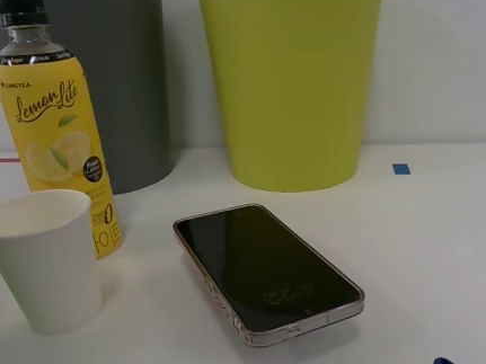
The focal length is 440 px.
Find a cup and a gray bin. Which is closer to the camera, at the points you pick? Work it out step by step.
Cup: pixel (47, 255), depth ≈ 26.8 cm
Gray bin: pixel (117, 27), depth ≈ 43.7 cm
Depths: 26.8 < 43.7
Closer to the camera: cup
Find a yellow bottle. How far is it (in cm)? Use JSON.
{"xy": [45, 100], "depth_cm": 31.8}
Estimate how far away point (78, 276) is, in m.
0.293
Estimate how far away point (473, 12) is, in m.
0.547
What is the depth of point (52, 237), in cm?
26.4
